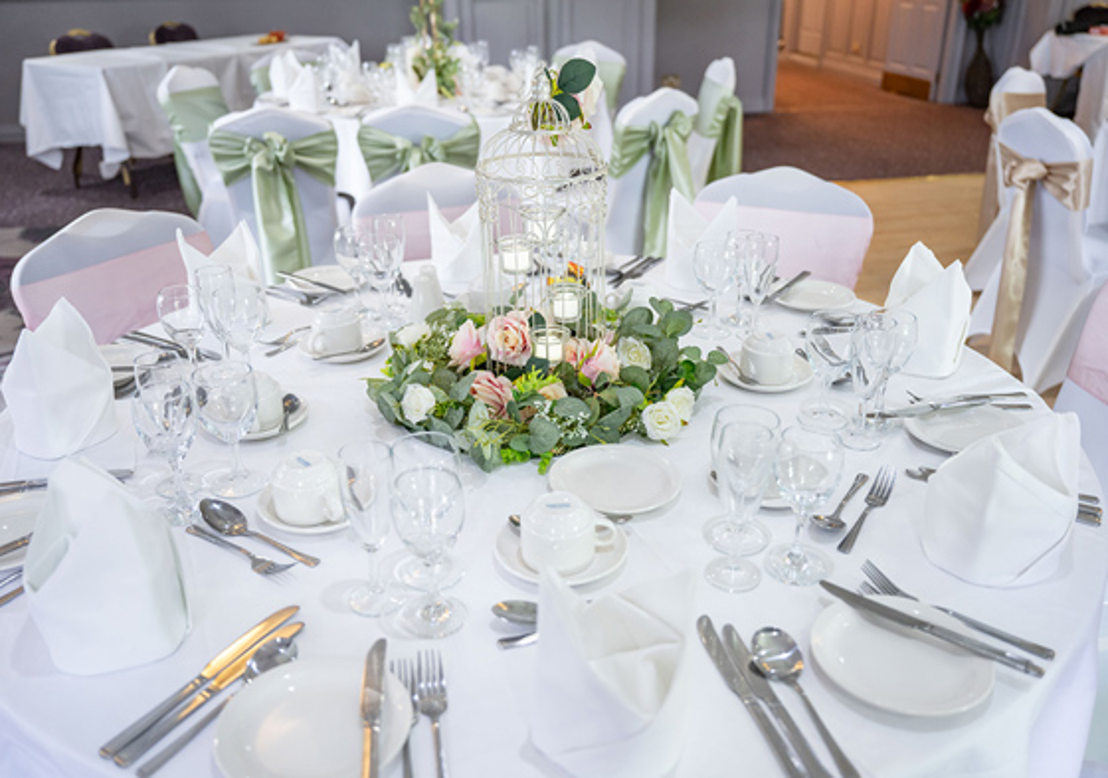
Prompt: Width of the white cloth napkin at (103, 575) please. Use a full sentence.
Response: In reality, the white cloth napkin at (103, 575) is 0.5 ft wide.

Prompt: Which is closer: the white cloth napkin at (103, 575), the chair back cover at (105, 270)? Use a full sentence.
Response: In this photo, of the white cloth napkin at (103, 575) and the chair back cover at (105, 270), the one closer to the camera is the white cloth napkin.

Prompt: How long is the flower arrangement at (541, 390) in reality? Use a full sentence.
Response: At full length, the flower arrangement at (541, 390) measures close to 1.5 ft.

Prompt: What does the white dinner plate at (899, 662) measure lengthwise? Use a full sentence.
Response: Taking its longest dimension, the white dinner plate at (899, 662) measures about 0.6 ft.

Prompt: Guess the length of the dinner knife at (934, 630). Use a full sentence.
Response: In real life, the dinner knife at (934, 630) is about 0.8 ft long.

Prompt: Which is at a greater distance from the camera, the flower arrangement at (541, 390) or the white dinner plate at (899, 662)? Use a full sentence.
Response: Checking the flower arrangement at (541, 390) against the white dinner plate at (899, 662), the farther from the camera turns out to be the flower arrangement.

